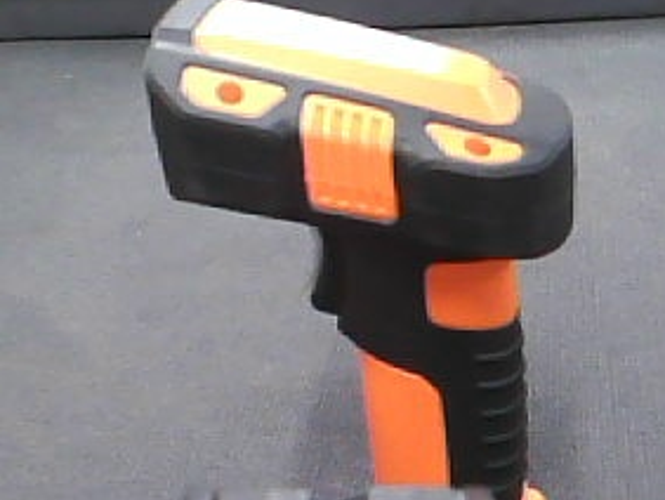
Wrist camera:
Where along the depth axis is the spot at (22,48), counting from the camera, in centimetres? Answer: 90.2
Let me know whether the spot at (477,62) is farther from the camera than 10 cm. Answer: yes
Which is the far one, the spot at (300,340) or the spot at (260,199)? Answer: spot at (300,340)
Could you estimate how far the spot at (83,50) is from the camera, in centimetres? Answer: 88.2
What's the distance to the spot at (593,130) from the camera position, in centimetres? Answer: 65.5
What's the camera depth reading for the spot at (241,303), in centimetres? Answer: 53.5
